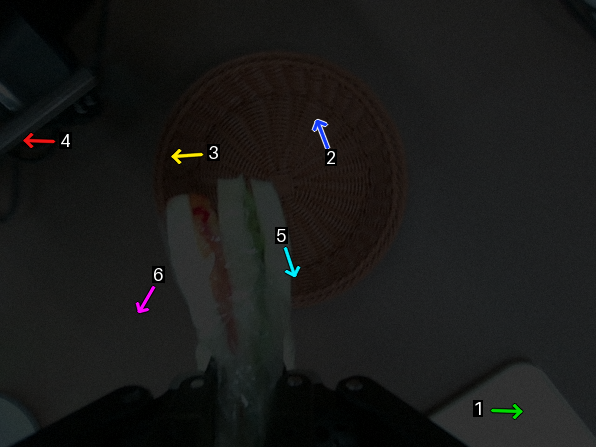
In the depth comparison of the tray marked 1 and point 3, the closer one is point 3.
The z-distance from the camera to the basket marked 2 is 0.432 m.
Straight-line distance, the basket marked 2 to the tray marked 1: 0.489 m.
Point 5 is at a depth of 0.465 m.
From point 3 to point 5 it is 0.207 m.
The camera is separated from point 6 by 0.518 m.
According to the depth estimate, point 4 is 0.469 m from the camera.
